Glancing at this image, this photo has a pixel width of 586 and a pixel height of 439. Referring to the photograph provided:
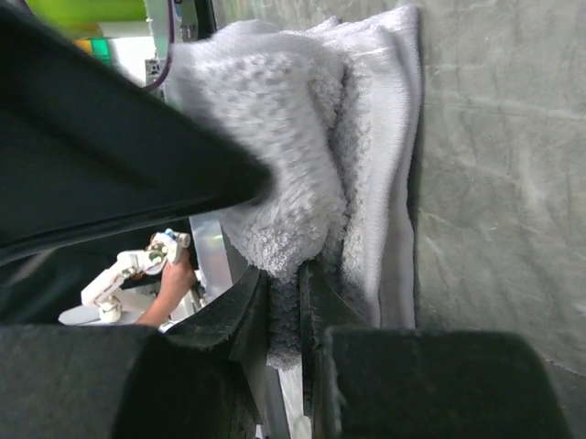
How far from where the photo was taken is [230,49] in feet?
0.35

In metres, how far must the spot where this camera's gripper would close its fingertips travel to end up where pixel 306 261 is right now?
0.02

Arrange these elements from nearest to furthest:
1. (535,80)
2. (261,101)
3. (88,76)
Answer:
1. (535,80)
2. (88,76)
3. (261,101)

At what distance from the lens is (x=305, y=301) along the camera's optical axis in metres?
0.10

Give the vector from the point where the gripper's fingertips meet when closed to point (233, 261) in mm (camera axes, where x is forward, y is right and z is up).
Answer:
(244, -68, -29)

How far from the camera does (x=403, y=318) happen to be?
120 millimetres

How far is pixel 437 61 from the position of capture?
89mm

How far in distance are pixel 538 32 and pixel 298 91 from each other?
6.3cm

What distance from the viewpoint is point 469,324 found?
0.10 meters

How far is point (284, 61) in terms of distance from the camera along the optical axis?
0.11m

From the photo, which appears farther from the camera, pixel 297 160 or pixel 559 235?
pixel 297 160

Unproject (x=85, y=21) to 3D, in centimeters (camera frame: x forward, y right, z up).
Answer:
(89.2, -53.9, 49.3)

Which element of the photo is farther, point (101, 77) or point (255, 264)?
point (255, 264)

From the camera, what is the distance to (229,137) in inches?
4.46

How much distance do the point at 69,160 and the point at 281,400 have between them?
30.5 centimetres

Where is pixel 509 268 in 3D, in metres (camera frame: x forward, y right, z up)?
(0.083, 0.048, -0.012)

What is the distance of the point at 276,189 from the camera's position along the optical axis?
0.377 feet

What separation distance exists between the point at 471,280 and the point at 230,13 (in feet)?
0.75

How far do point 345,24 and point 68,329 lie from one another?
12.0cm

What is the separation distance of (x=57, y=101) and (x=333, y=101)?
0.08m

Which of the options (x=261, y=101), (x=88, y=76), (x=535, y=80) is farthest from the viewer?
(x=261, y=101)

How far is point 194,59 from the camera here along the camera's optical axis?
111mm

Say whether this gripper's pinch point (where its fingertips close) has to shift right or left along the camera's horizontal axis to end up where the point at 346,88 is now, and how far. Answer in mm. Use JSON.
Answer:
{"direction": "right", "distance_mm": 21}

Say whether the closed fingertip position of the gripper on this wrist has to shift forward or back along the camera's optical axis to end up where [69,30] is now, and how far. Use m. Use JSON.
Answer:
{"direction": "forward", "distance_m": 0.788}

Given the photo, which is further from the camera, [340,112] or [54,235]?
[340,112]

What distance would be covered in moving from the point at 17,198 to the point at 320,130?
0.286ft

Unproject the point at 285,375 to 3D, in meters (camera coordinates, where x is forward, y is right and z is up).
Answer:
(0.302, -0.013, -0.133)
